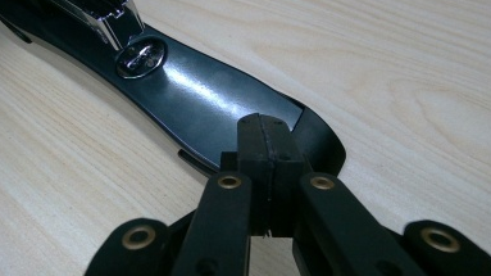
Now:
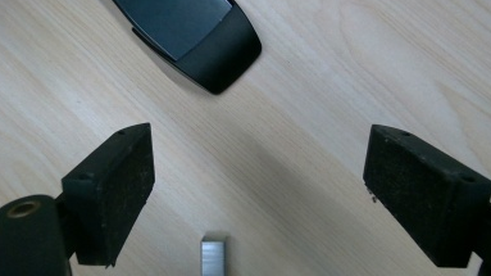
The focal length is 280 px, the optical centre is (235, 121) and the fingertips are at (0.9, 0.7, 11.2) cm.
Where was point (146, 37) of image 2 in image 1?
[199, 159]
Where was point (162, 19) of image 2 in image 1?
[219, 136]
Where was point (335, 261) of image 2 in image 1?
out of view
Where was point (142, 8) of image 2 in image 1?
[194, 126]
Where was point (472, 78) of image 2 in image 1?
out of view
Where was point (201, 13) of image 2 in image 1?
[268, 123]
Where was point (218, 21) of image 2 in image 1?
[290, 130]
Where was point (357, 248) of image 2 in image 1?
out of view
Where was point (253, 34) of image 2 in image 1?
[333, 135]
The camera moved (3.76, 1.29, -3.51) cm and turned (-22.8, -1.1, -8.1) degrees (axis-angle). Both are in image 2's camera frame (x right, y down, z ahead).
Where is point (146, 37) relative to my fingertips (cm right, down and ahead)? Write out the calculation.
Match in image 1: (199, 159)
Lens distortion: small
With the camera's turn undone = (199, 159) rotated by (22.8, 1.1, 8.1) degrees = (207, 41)
Disparity in x = 207 - 146 = 61 px
Pixels from centre = 207 - 235 = -28 px
Depth = (focal length * move right - pixels from centre * move ahead) / disparity = (280 * 3.76 - (-28) * (-3.51)) / 61 = (1052.8 - 98.28) / 61 = 954.52 / 61 = 15.6 cm
Right of the camera = (x - centre x) * depth / focal length = (146 - 235) * 15.6 / 280 = -5.0 cm
Down from the camera = (y - centre y) * depth / focal length = (37 - 121) * 15.6 / 280 = -4.7 cm
From the fingertips = (right, down, depth) - fingertips = (-5.0, -4.7, 15.6) - (0.9, 0.7, 11.2) = (-5.9, -5.4, 4.4) cm
Between the fingers? no
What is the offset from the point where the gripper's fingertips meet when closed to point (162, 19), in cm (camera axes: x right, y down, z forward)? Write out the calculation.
Match in image 1: (219, 136)
Lens distortion: small
With the camera's turn undone = (219, 136) rotated by (22.8, 1.1, 8.1) degrees = (230, 19)
Disparity in x = 230 - 162 = 68 px
Pixels from centre = 230 - 235 = -5 px
Depth = (focal length * move right - pixels from centre * move ahead) / disparity = (280 * 3.76 - (-5) * (-3.51)) / 68 = (1052.8 - 17.55) / 68 = 1035.25 / 68 = 15.2 cm
Right of the camera = (x - centre x) * depth / focal length = (162 - 235) * 15.2 / 280 = -4.0 cm
Down from the camera = (y - centre y) * depth / focal length = (19 - 121) * 15.2 / 280 = -5.5 cm
From the fingertips = (right, down, depth) - fingertips = (-4.0, -5.5, 15.2) - (0.9, 0.7, 11.2) = (-4.9, -6.2, 4.0) cm
Between the fingers? no
